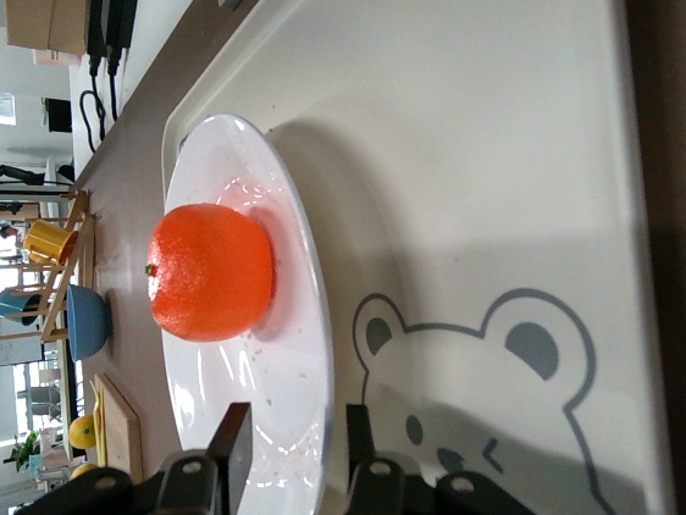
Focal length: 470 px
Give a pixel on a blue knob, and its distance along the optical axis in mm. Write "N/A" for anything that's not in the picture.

N/A

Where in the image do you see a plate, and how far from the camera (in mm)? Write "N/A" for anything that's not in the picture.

302,370, 223 millimeters

